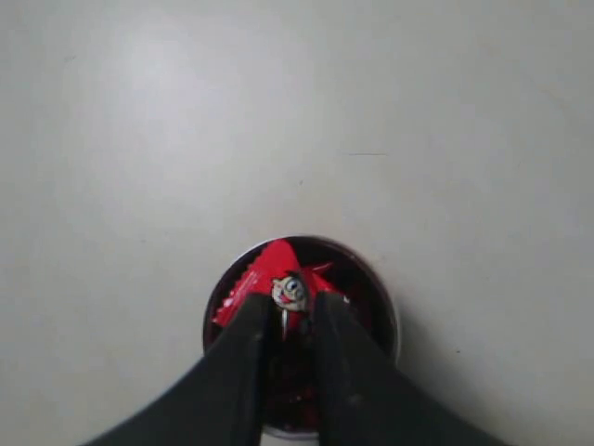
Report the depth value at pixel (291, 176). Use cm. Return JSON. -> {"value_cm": 24.7}
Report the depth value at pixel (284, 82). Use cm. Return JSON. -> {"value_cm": 25.9}
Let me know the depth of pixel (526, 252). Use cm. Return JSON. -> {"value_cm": 22.1}
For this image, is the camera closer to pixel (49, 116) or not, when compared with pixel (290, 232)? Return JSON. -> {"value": false}
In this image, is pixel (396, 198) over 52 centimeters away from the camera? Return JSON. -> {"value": false}
